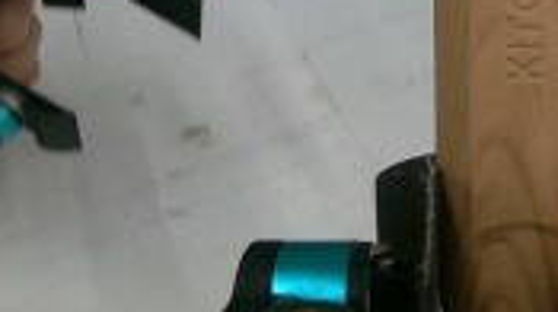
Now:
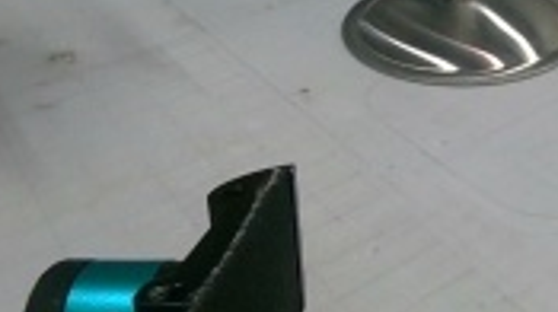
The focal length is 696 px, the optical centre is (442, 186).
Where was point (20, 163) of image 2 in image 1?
[151, 298]
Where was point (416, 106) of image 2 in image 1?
hidden
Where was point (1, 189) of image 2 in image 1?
out of view
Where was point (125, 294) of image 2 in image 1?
on the gripper
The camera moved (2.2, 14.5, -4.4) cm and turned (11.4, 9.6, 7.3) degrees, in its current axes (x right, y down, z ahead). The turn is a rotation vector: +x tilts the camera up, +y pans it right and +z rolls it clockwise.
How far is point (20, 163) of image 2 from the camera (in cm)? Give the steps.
In image 1: (151, 298)
Lens distortion: small
With the camera's turn undone = (151, 298) rotated by (-11.4, -9.6, -7.3) degrees = (7, 516)
Shift in y = 516 - 163 = 353 px
Pixels from centre = 516 - 186 = 330 px
Depth = (focal length * move down - pixels from centre * move ahead) / shift = (696 * 14.5 - 330 * (-4.4)) / 353 = (10092 - (-1452)) / 353 = 11544 / 353 = 32.7 cm
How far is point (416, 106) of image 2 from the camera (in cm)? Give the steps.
In image 1: hidden, so can't triangulate
Depth by eye ≈ 35.6 cm
